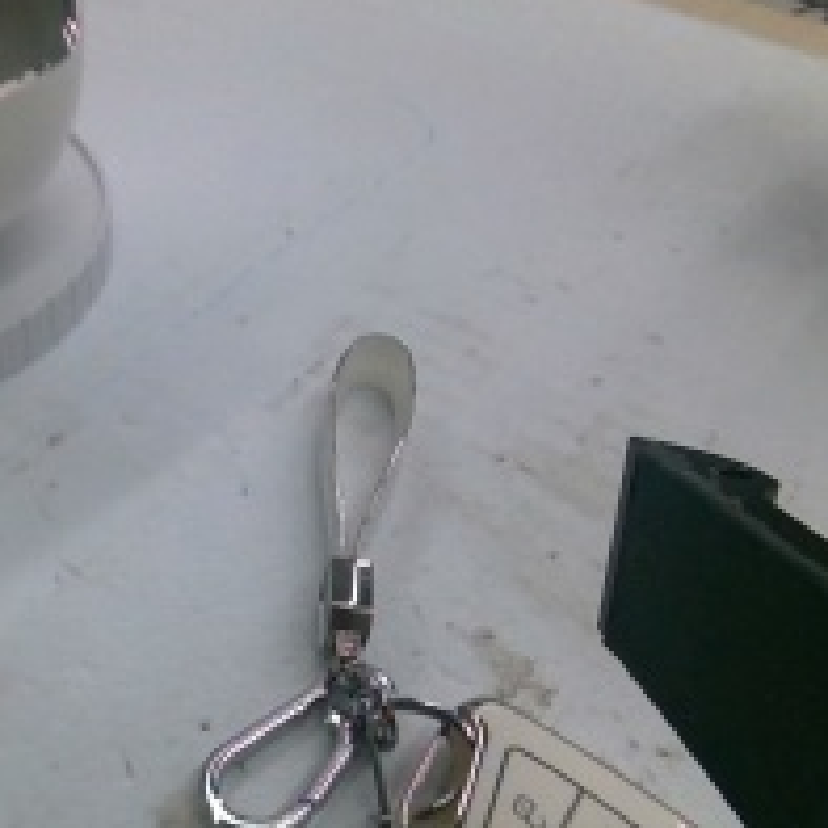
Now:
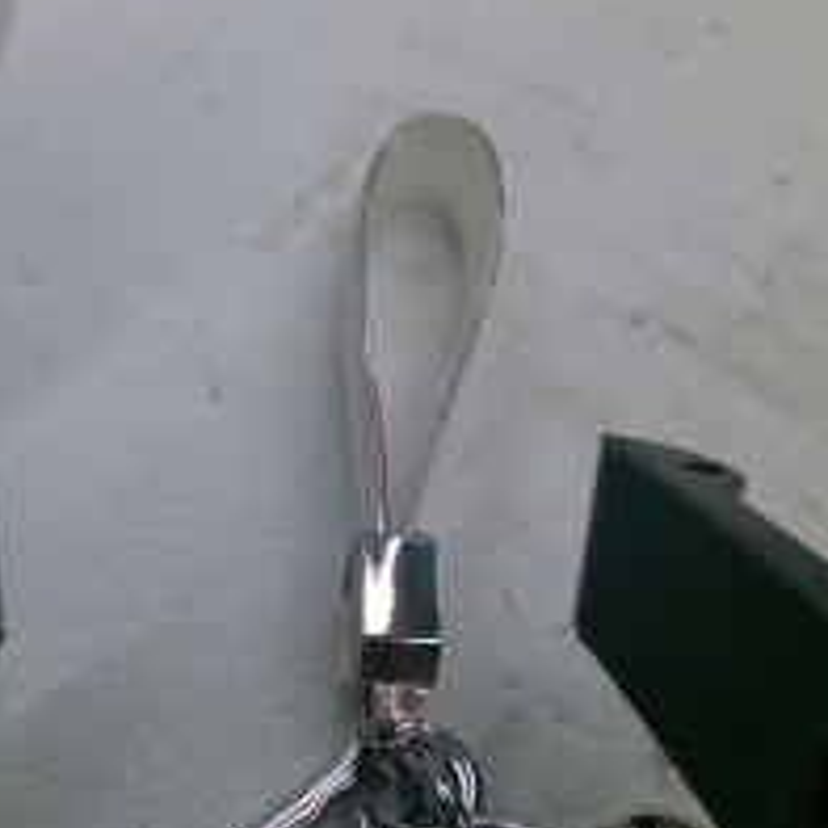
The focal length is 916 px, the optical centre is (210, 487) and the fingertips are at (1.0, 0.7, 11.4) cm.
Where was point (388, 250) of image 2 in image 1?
[349, 412]
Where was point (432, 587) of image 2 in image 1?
[370, 590]
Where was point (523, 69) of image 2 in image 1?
[437, 306]
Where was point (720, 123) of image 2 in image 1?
[560, 344]
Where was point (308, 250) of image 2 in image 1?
[300, 410]
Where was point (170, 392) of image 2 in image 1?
[217, 489]
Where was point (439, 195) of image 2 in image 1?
[380, 381]
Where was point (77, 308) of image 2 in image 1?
[159, 439]
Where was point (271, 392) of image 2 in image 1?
[278, 492]
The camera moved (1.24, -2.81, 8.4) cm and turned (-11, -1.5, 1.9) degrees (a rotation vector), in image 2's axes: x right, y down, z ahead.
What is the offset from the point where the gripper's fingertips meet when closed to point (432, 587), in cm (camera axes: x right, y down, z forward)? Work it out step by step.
In image 1: (370, 590)
Lens distortion: small
Corrected for the turn = (370, 590) rotated by (11, 1.5, -1.9) degrees = (395, 408)
Parallax in y = 408 - 587 = -179 px
Pixels from centre = 408 - 487 = -79 px
Depth = (focal length × move down - pixels from centre × move ahead) / parallax = (916 × (-2.81) - (-79) × 8.4) / (-179) = (-2573.96 - (-663.6)) / (-179) = -1910.36 / (-179) = 10.7 cm
Right of the camera = (x - centre x) × depth / focal length = (432 - 210) × 10.7 / 916 = 2.6 cm
Down from the camera = (y - centre y) × depth / focal length = (587 - 487) × 10.7 / 916 = 1.2 cm
Offset = (right, down, depth) - fingertips = (2.6, 1.2, 10.7) - (1.0, 0.7, 11.4) = (1.6, 0.5, -0.7) cm
Would the fingertips close on that exact spot? yes
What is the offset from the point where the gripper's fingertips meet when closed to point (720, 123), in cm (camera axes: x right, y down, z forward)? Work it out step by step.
In image 1: (560, 344)
Lens distortion: small
Corrected for the turn = (560, 344) rotated by (11, 1.5, -1.9) degrees = (599, 140)
Parallax in x = 599 - 720 = -121 px
Pixels from centre = 599 - 210 = 389 px
Depth = (focal length × move right - pixels from centre × move ahead) / parallax = (916 × 1.24 - 389 × 8.4) / (-121) = (1135.84 - 3267.6) / (-121) = -2131.76 / (-121) = 17.6 cm
Right of the camera = (x - centre x) × depth / focal length = (720 - 210) × 17.6 / 916 = 9.8 cm
Down from the camera = (y - centre y) × depth / focal length = (123 - 487) × 17.6 / 916 = -7.0 cm
Offset = (right, down, depth) - fingertips = (9.8, -7.0, 17.6) - (1.0, 0.7, 11.4) = (8.8, -7.7, 6.2) cm
Would the fingertips close on that exact spot? no
